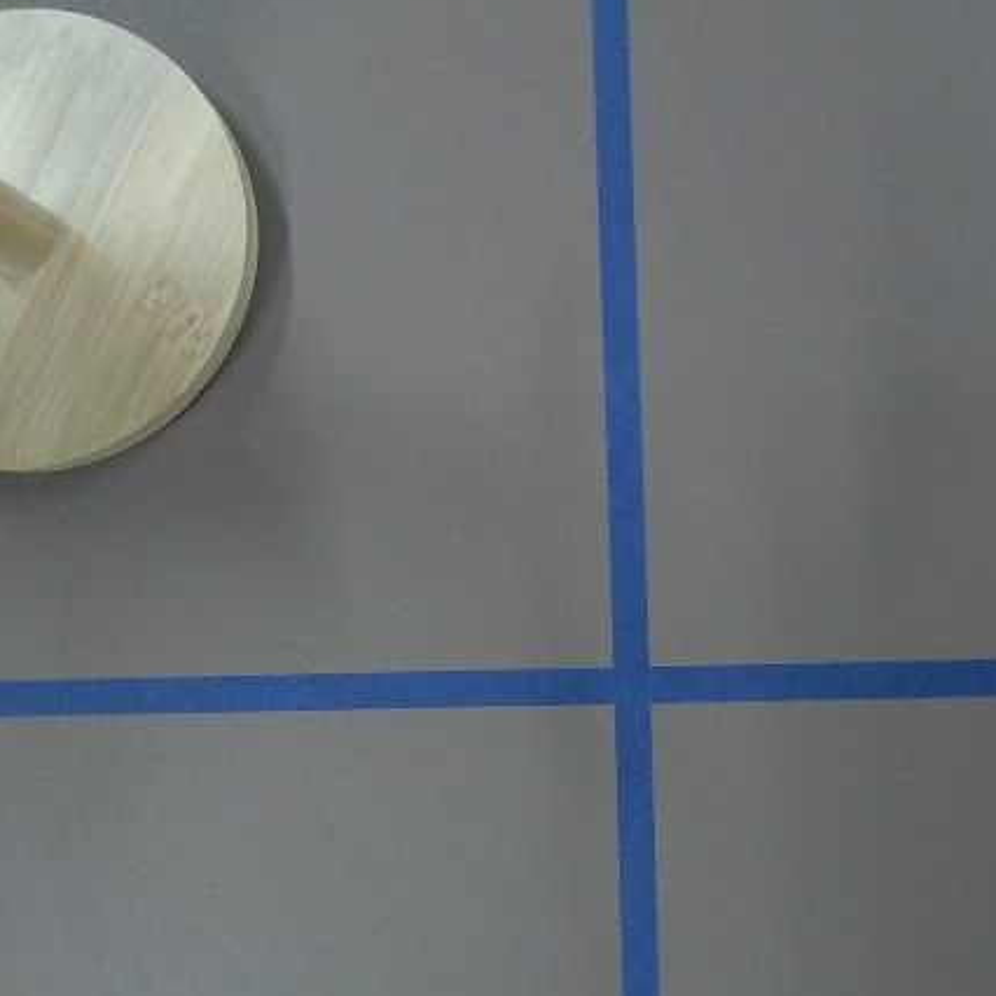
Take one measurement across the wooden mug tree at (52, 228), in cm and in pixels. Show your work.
Actual size ≈ 12.3 cm
Edges: (52, 12), (52, 468)
Size in pixels = 468 - 12 = 456 px
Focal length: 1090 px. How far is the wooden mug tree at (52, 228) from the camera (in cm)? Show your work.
Distance from the camera = focal length * actual size / size in pixels = 1090 * 12.3 / 456 = 29.4 cm
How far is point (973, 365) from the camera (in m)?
0.29
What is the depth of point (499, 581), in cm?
29.3
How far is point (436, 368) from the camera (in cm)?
29.7
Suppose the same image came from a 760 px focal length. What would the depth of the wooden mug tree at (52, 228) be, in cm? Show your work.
Distance from the camera = focal length * actual size / size in pixels = 760 * 12.3 / 456 = 20.5 cm
